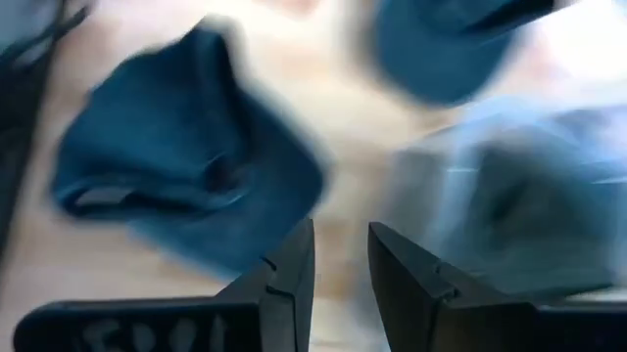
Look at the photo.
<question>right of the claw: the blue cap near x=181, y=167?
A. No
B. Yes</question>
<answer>A</answer>
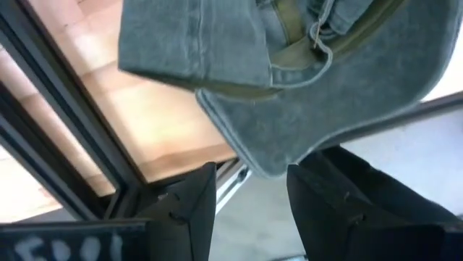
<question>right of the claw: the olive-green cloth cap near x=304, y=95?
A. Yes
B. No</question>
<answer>A</answer>
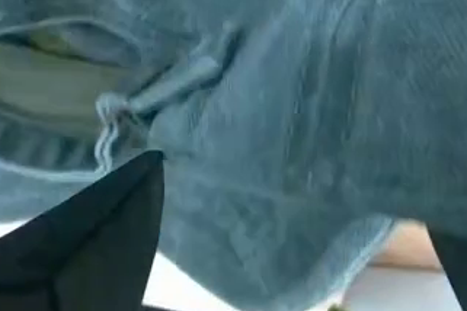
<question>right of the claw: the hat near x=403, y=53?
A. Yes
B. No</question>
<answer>A</answer>
